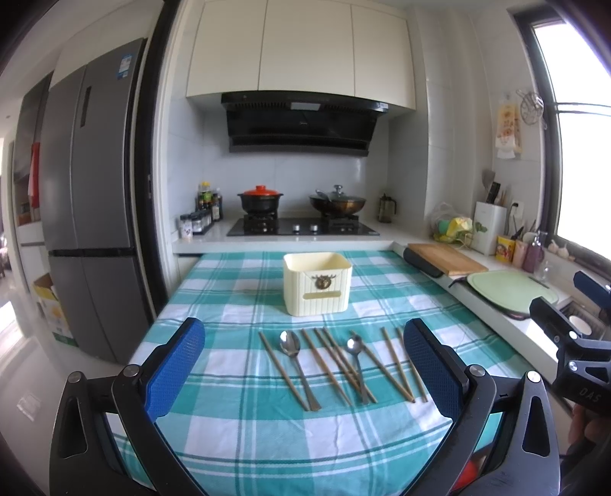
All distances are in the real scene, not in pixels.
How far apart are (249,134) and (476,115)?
129.6 cm

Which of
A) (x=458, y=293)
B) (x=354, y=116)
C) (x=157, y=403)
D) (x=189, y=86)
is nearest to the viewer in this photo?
(x=157, y=403)

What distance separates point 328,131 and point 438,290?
1.078 m

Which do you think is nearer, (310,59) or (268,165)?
(310,59)

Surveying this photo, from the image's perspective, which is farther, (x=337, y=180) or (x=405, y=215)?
(x=337, y=180)

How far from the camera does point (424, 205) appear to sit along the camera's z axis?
1131 mm

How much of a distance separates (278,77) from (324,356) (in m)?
1.213

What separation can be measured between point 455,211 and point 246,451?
1.328m

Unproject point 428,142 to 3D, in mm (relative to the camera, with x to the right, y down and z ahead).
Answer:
(660, -583, 1025)

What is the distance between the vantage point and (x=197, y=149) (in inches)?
48.87

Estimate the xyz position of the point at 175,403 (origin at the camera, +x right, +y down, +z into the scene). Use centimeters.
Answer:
(-21.4, 25.3, 29.1)

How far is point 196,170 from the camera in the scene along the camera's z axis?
126.4 cm

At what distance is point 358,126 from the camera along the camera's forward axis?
1.259 metres

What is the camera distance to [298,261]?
2.174 feet

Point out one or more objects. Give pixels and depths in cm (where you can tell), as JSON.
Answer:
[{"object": "teal checked tablecloth", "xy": [228, 305], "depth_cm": 61.4}, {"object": "stove", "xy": [301, 226], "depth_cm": 125.9}, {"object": "fridge", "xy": [88, 213]}, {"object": "wooden cutting board", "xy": [445, 260], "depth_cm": 76.4}, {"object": "cream utensil box", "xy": [316, 284], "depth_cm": 56.1}, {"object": "green board", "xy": [512, 287]}]

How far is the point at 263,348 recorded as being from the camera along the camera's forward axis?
1.513 ft

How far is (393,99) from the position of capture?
1.037 metres

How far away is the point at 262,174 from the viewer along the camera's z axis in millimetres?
1462
